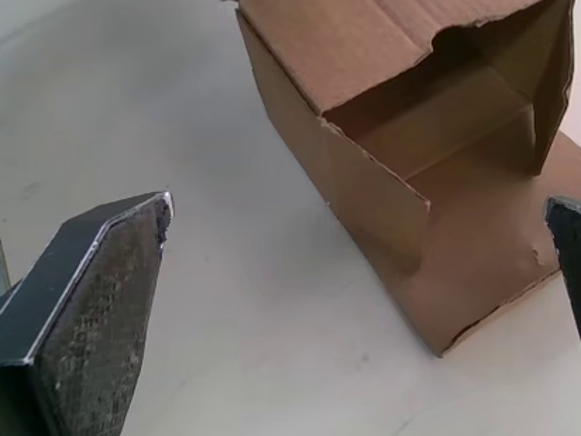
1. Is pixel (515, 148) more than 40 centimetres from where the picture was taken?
nope
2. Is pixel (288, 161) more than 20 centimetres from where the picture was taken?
yep
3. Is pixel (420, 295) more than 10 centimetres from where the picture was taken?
yep
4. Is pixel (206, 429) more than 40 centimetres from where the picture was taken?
nope
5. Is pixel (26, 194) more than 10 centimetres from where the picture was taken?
yep
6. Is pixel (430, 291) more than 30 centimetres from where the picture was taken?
nope
